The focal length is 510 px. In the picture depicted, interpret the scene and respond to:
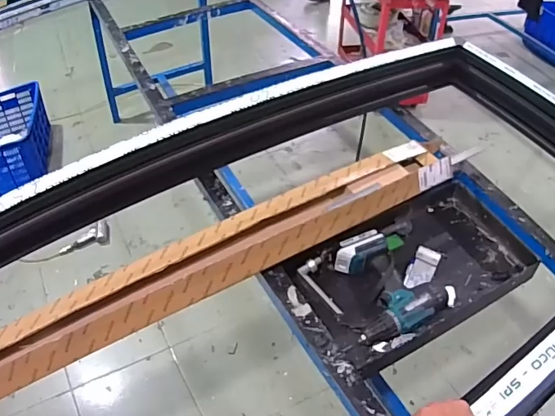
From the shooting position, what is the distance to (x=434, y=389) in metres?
1.555

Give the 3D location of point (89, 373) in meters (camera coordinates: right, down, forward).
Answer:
(-0.695, 0.581, 1.674)

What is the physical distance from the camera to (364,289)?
103.0 centimetres

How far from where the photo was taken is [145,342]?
5.813 feet

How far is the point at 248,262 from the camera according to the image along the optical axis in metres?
0.934

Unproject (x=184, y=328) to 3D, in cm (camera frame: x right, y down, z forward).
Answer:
(-35.3, 44.4, 182.8)

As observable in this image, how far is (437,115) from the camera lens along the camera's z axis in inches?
121.73

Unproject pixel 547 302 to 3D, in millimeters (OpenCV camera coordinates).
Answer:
(1039, 350, 1720)

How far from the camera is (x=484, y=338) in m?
1.723

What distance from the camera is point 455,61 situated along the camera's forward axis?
1452 millimetres

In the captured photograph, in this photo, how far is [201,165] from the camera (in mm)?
1133

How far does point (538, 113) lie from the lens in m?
1.298
